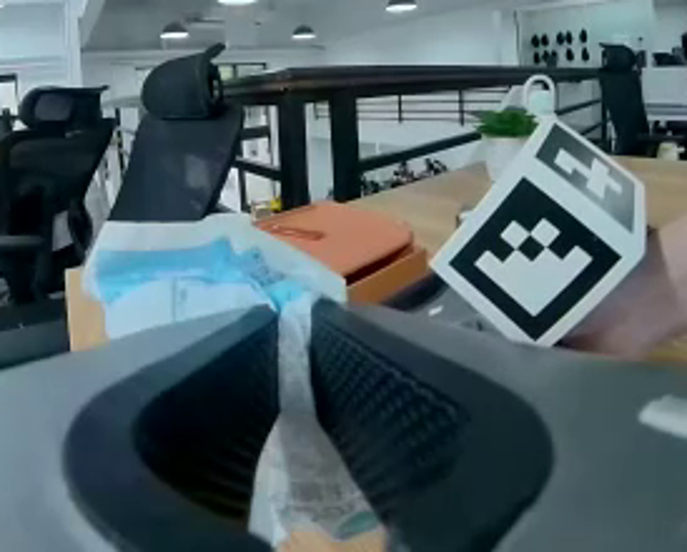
**Tell me which of the spot at pixel (289,58) and the spot at pixel (287,412) is more distant from the lens.**
The spot at pixel (289,58)

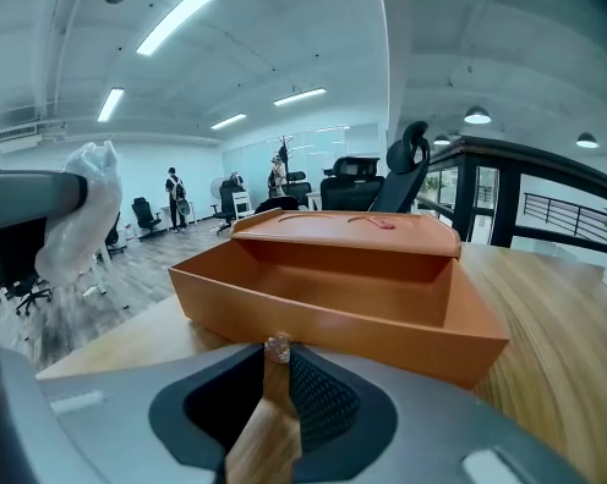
**Tell me which of the spot at pixel (389,131) and the spot at pixel (269,229) is more distant from the lens.**
The spot at pixel (389,131)

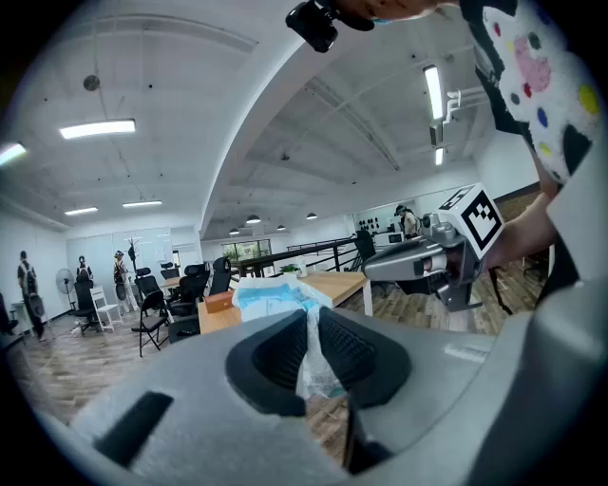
**Tell me which of the spot at pixel (299,212) and the spot at pixel (258,252) is more distant from the lens.**
The spot at pixel (299,212)

